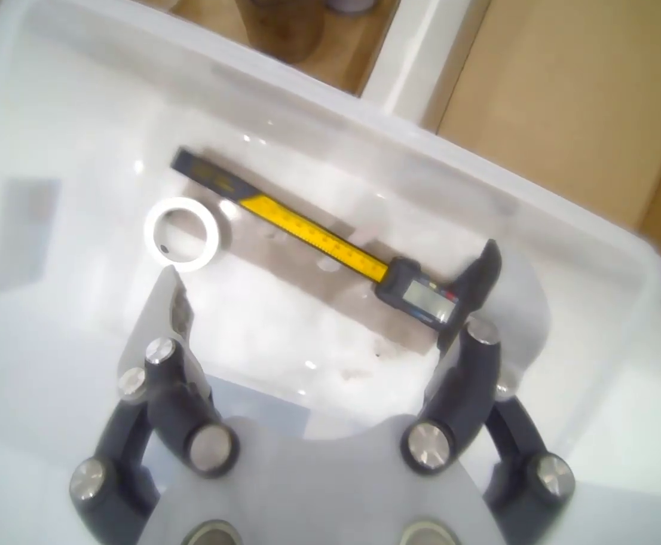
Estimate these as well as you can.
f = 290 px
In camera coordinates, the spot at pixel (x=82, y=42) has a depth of 11 cm.
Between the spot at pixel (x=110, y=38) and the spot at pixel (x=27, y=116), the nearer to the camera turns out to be the spot at pixel (x=110, y=38).
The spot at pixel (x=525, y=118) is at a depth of 20 cm.
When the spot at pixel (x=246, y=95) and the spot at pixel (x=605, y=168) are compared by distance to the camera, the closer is the spot at pixel (x=246, y=95).
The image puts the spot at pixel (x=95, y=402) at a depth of 23 cm.
